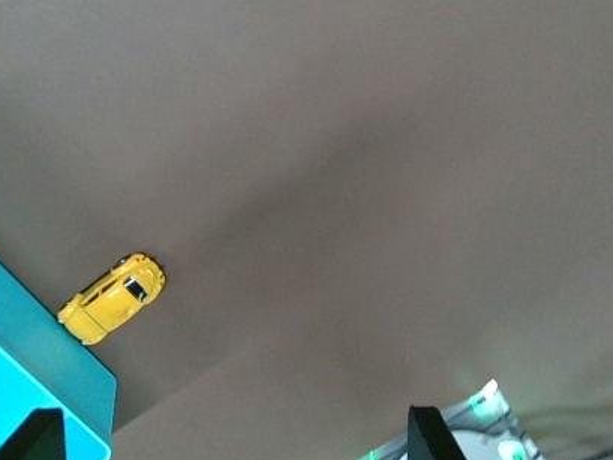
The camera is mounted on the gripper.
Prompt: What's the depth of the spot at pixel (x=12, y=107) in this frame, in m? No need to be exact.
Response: 0.48 m

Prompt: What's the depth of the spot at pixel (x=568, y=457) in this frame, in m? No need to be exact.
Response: 0.73 m

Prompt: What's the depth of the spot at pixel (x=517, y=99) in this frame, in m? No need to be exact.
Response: 0.54 m

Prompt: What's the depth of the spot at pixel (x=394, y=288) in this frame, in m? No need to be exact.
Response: 0.60 m

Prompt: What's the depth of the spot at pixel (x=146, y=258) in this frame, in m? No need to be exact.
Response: 0.53 m

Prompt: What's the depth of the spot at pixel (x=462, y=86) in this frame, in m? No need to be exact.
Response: 0.53 m

